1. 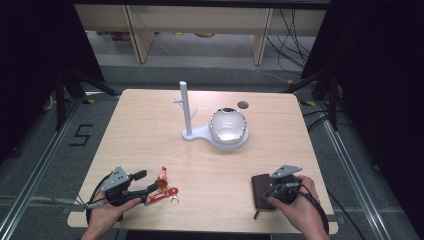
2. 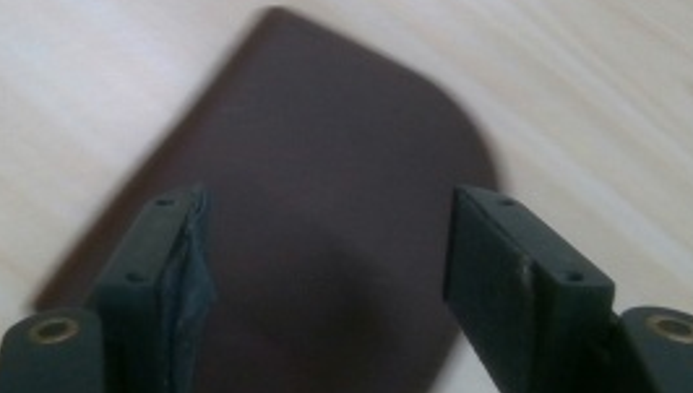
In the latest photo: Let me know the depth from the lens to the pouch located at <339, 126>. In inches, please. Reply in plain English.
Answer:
Close to 6.6 inches.
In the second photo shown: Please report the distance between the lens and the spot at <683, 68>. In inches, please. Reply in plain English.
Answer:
Roughly 8.1 inches.
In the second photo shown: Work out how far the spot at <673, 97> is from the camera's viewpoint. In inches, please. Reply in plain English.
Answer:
About 7.9 inches.
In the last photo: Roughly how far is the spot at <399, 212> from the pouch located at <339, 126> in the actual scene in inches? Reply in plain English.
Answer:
roughly 1.2 inches
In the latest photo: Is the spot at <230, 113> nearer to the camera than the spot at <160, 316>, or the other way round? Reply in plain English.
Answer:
The spot at <160, 316> is closest.
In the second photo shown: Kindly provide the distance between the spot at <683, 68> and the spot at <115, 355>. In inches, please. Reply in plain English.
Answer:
About 8.2 inches.
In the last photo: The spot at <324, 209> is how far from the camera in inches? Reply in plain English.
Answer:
Close to 6.3 inches.
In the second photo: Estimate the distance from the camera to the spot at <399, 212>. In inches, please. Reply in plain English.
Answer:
Its depth is about 6.5 inches.
